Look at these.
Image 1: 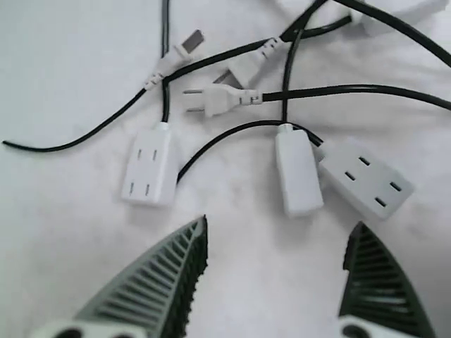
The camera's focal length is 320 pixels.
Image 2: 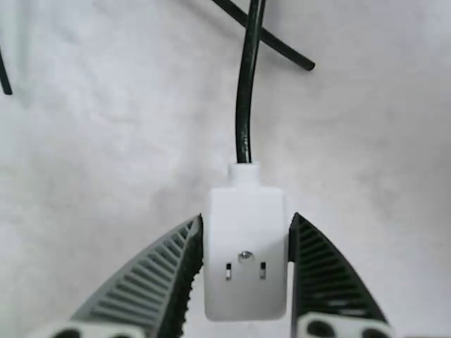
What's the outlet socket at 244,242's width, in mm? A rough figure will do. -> 30 mm
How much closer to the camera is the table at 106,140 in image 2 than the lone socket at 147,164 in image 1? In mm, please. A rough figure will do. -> 42 mm
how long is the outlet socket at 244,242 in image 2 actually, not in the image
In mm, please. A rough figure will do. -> 55 mm
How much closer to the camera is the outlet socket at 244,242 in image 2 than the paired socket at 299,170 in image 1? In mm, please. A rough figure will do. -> 63 mm
